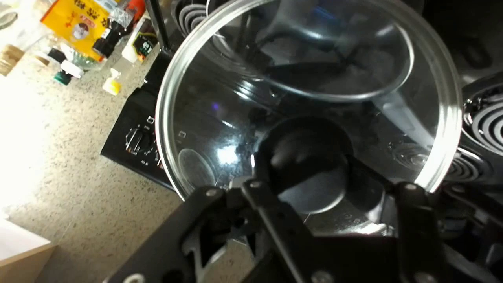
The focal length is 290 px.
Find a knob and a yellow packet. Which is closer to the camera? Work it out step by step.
Knob: at (138, 138), depth ≈ 64.2 cm
Yellow packet: at (74, 18), depth ≈ 56.4 cm
Depths: 56.4 < 64.2
Closer: yellow packet
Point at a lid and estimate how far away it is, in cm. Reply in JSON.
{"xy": [111, 85], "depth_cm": 68.5}
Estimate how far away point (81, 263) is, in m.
0.711
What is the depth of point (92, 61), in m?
0.604
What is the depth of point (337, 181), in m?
0.149
